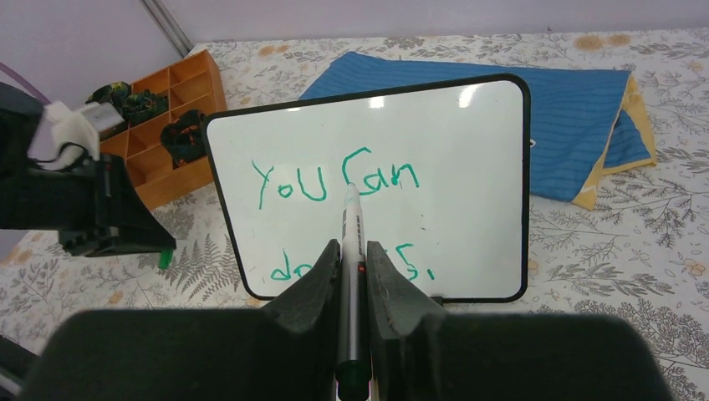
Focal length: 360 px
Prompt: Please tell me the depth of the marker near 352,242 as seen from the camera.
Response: approximately 145 mm

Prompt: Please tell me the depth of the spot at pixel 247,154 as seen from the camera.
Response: approximately 351 mm

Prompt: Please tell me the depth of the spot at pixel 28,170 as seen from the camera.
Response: approximately 308 mm

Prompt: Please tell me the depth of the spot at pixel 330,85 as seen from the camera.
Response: approximately 611 mm

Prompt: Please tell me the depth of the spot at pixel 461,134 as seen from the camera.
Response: approximately 302 mm

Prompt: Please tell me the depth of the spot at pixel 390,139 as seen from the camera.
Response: approximately 316 mm

